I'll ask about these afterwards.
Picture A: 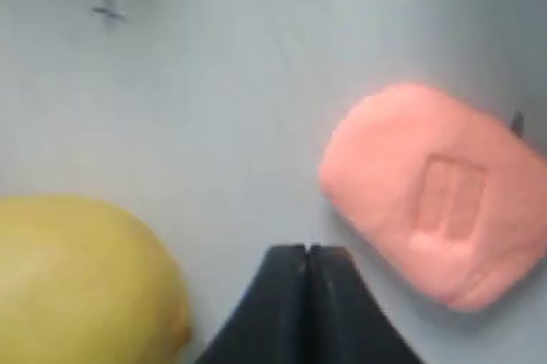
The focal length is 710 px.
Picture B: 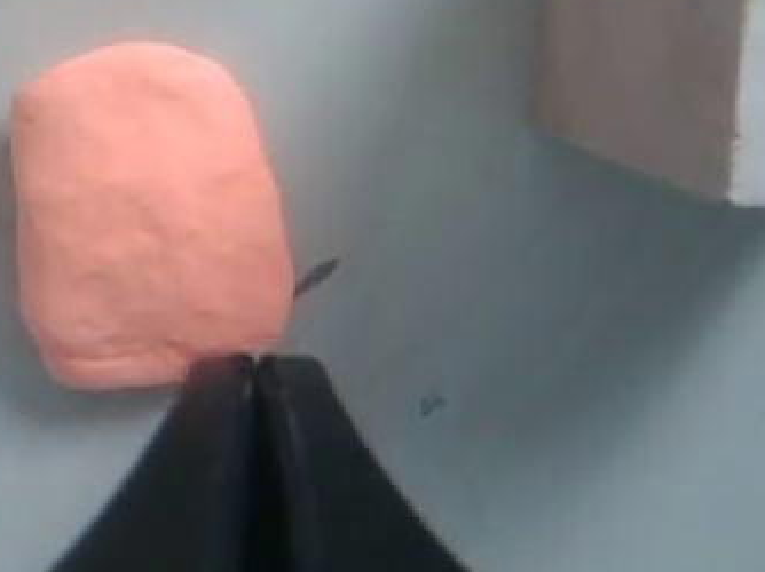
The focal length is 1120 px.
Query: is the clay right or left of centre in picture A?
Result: right
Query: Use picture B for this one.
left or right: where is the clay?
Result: left
